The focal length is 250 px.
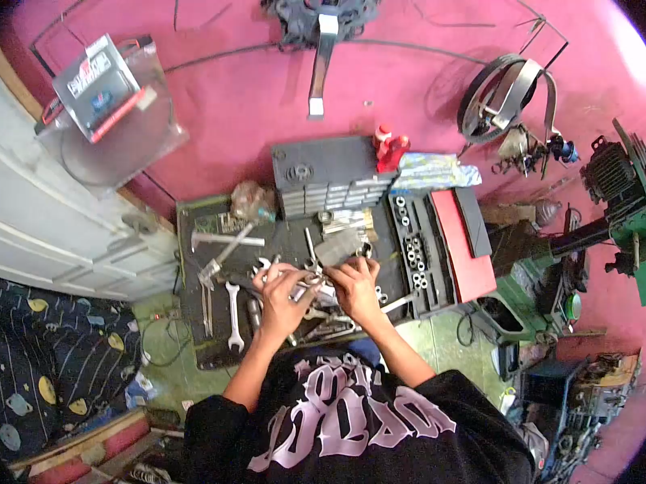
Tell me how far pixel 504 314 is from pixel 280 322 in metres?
1.589

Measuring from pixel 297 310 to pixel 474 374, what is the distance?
163.2cm

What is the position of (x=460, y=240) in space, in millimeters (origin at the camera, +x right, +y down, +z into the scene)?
(451, -5, 729)

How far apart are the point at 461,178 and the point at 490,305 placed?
3.581 ft

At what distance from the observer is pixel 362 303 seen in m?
0.464

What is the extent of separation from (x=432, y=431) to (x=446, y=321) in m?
1.412

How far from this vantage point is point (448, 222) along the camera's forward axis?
0.752 m

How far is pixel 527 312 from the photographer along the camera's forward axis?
3.255 feet

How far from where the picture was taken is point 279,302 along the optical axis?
0.403m

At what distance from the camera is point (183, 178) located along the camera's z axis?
1.972ft

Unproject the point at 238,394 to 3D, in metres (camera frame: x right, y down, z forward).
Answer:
(-0.151, 0.275, 0.369)

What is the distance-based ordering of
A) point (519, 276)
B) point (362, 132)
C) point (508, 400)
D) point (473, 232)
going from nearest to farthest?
point (362, 132) < point (473, 232) < point (519, 276) < point (508, 400)

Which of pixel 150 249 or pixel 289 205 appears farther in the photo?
pixel 150 249

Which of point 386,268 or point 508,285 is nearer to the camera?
point 386,268

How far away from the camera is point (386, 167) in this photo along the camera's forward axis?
1.764 feet

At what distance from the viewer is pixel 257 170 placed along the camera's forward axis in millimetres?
633

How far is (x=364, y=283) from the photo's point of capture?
47.3 cm

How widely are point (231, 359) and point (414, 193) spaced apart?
2.472 ft

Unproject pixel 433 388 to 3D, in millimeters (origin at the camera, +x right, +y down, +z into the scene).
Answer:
(207, 270, 370)

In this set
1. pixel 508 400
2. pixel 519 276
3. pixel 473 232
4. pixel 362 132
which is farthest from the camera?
pixel 508 400

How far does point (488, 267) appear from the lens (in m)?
0.711

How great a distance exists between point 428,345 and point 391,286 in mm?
965
